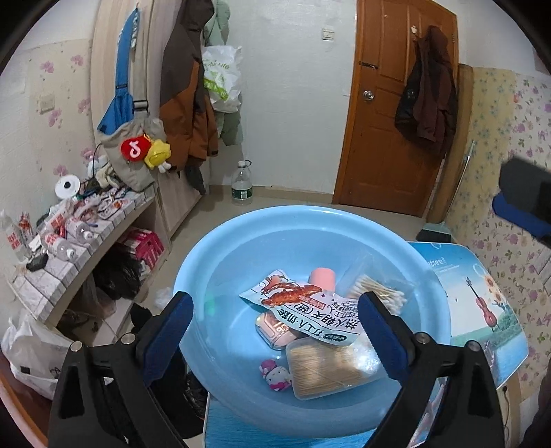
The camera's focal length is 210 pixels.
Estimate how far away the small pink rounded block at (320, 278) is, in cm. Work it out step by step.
True size: about 3.5 cm
Opposite edges: (309, 277), (335, 281)
Size in pixels = sqrt((335 - 309)^2 + (281 - 277)^2) = 26 px
Depth = focal length * true size / size in pixels = 210 * 3.5 / 26 = 28.3 cm
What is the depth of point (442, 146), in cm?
111.0
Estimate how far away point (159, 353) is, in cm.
6.4
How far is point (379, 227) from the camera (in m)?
0.25
